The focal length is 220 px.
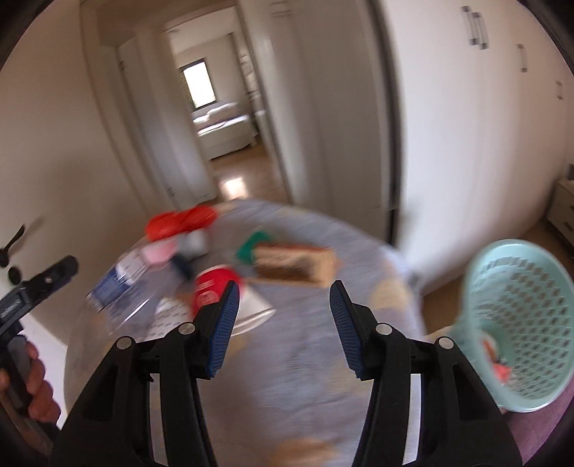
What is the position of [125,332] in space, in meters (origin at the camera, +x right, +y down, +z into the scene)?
(-0.216, 0.133, 0.215)

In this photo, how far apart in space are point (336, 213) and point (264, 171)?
1.71 m

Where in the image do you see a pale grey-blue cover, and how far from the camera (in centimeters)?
(305, 345), 19.6 centimeters

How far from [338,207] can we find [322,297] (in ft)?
2.77

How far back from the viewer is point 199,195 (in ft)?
7.56

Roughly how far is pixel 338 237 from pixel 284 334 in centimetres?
14.9

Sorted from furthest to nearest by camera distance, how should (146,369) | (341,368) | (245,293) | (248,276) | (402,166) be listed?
(402,166)
(248,276)
(245,293)
(341,368)
(146,369)

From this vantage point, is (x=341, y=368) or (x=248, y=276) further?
(x=248, y=276)

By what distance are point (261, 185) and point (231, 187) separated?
1.318ft

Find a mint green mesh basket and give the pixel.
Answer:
(520, 323)

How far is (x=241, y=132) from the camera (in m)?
3.36

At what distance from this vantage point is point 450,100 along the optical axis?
0.33 m

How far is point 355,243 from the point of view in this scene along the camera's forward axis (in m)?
0.28

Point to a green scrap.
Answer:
(250, 245)

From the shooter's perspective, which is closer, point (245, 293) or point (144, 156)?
point (245, 293)

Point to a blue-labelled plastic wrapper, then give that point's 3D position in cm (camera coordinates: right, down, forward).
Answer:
(118, 284), at (-23.8, 7.3, 24.1)

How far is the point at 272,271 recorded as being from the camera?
244mm

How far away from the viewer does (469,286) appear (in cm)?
19.7

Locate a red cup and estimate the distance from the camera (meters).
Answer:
[211, 288], 0.228 meters

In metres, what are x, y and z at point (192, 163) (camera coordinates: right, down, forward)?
(-0.972, -0.724, 2.073)

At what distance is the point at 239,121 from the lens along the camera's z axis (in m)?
3.26

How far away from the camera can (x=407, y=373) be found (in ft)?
0.18

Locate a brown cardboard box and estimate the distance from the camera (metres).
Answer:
[297, 266], 0.236 metres
